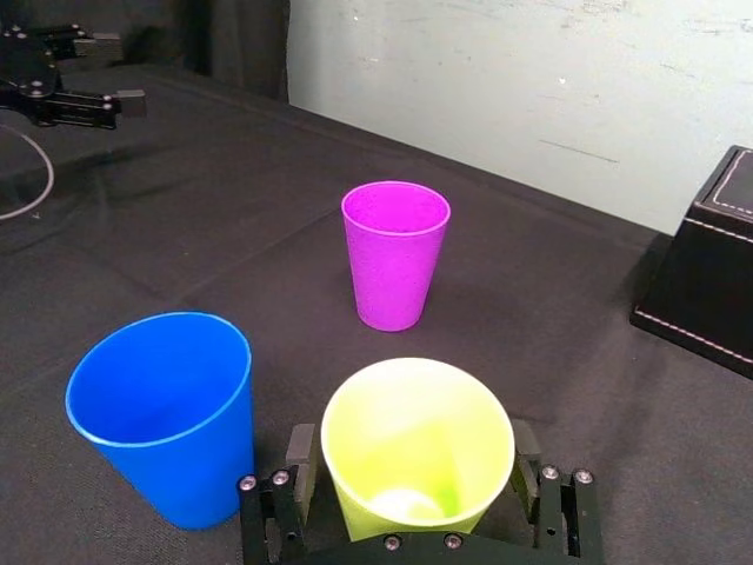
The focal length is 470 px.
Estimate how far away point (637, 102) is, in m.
0.60
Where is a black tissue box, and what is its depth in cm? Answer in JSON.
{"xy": [706, 271], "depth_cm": 27.2}
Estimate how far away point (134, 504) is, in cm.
21.1
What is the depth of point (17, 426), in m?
0.24
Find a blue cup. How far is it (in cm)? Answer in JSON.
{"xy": [166, 412], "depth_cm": 21.7}
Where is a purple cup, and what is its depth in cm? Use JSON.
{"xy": [394, 252], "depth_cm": 25.6}
